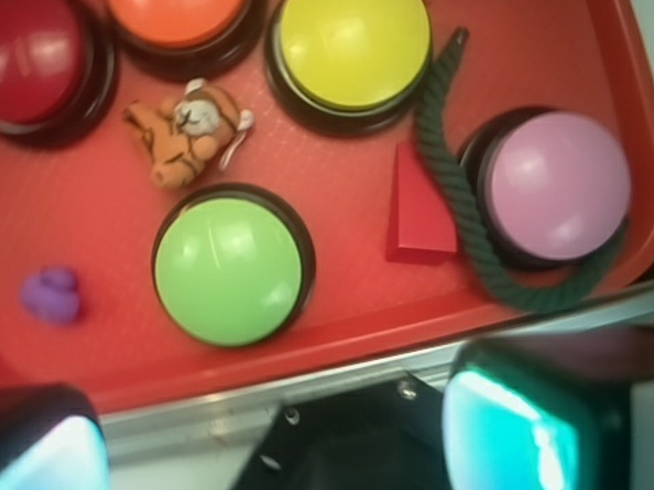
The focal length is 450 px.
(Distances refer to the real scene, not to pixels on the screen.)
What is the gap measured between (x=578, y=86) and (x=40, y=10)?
28.6cm

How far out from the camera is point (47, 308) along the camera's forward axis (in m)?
0.216

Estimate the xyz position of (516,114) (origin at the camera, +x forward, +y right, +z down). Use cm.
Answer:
(23.5, 9.6, -6.6)

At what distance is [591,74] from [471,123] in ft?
0.255

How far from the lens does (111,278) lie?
0.236 m

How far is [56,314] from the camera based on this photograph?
219mm

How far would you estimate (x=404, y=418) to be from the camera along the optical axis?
0.751 feet

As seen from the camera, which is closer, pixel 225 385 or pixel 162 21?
pixel 162 21

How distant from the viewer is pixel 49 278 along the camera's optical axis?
8.62 inches

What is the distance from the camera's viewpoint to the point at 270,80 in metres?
0.232

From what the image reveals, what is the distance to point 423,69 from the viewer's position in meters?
0.219

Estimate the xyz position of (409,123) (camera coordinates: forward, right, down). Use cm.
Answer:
(24.7, 4.5, -6.5)

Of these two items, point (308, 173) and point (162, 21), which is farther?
point (308, 173)

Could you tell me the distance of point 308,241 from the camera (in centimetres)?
23.0

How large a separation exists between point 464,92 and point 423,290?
110 mm

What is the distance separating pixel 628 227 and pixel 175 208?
242mm

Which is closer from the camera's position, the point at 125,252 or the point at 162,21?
the point at 162,21

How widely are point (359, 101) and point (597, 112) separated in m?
0.145

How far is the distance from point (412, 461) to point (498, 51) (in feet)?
0.714

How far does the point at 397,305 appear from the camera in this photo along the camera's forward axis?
251 millimetres

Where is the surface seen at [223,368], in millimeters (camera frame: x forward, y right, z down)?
(236, -54, 66)
